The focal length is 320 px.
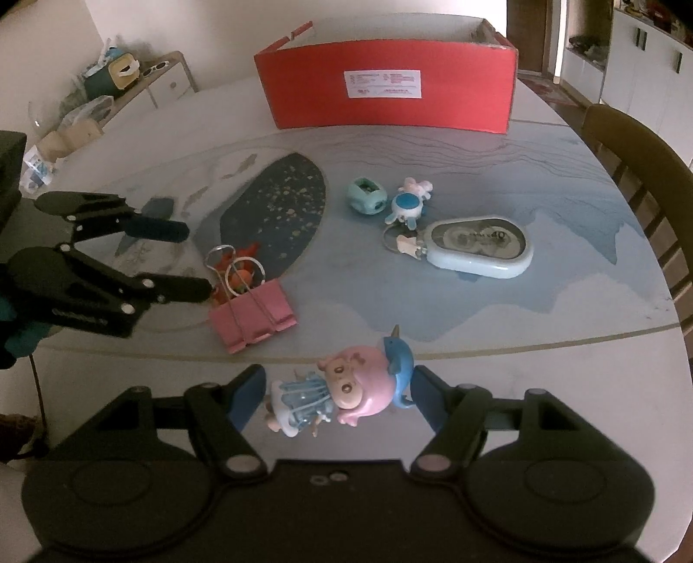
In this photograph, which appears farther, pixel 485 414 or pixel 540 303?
pixel 540 303

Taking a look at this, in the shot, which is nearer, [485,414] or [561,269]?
[485,414]

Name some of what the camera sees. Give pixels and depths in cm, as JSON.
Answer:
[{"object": "pink figurine", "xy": [342, 388], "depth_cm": 12.9}, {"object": "red box", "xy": [390, 91], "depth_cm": 29.1}, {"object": "small blue-white toy", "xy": [409, 204], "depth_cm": 23.1}, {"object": "teal sharpener", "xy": [367, 197], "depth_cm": 24.0}, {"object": "light blue tape dispenser", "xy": [477, 247], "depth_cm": 20.5}, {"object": "table", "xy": [563, 312], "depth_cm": 18.1}]

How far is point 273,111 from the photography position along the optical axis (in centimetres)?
34.3

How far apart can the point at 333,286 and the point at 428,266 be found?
6.8cm

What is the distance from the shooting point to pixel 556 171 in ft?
0.838

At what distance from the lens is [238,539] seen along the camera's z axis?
0.036 m

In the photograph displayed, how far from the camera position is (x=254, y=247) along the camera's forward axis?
0.838ft

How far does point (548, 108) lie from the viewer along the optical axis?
1.081 feet

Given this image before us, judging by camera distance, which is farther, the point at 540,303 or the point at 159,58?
the point at 159,58

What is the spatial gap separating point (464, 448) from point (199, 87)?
1502 millimetres

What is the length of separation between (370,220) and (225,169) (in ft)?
0.657

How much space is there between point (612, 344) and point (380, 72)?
320 mm

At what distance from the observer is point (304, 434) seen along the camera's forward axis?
17.3 centimetres

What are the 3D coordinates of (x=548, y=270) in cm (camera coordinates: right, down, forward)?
(15.4, -1.8, 20.1)

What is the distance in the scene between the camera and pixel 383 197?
241 mm

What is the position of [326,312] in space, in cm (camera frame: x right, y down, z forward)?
(-0.8, 1.1, 21.4)

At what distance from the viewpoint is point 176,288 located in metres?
0.184
